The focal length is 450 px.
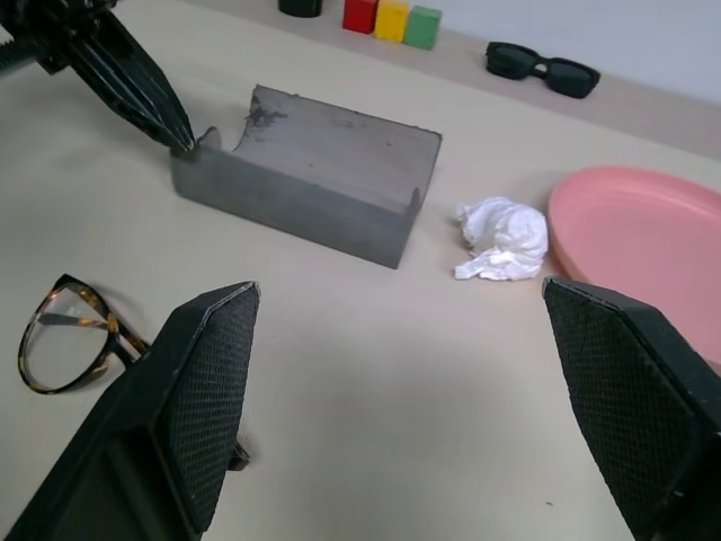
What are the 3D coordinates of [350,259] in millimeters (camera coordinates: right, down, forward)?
(-4, -6, 273)

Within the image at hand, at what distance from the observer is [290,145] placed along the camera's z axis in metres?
0.33

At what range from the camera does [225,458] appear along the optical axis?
0.259 ft

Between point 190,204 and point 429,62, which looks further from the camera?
point 429,62

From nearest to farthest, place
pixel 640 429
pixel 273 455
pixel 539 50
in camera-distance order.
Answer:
pixel 640 429 < pixel 273 455 < pixel 539 50

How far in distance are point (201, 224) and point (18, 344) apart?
11.3cm

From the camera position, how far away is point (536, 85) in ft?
1.78

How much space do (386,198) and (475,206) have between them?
6.7 centimetres

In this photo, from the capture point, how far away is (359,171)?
33.3 centimetres

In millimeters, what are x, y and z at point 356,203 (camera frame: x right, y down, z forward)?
(0, -37, 253)

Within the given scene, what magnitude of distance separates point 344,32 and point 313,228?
1.402ft

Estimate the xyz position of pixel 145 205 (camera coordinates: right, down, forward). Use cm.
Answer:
(-13.4, -4.0, 28.1)

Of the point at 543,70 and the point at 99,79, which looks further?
the point at 543,70

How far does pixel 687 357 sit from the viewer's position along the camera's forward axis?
6.4 centimetres

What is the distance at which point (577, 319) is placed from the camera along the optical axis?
0.09 metres

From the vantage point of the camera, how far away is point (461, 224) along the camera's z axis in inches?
11.50

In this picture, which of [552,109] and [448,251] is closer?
[448,251]

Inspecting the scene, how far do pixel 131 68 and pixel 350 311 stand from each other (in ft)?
0.59

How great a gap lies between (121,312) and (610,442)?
0.22m

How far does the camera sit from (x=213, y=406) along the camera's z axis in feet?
0.24

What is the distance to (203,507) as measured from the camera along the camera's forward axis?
69mm

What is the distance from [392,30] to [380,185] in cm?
34.1

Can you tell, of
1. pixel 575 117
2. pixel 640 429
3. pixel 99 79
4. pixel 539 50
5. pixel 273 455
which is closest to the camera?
pixel 640 429
